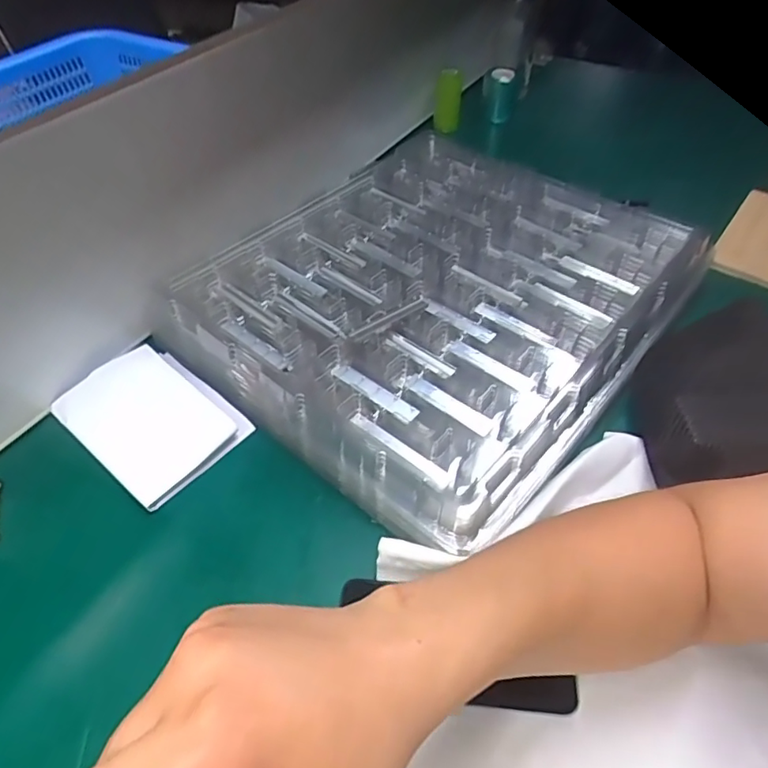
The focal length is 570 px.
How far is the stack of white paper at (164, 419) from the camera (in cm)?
50.0
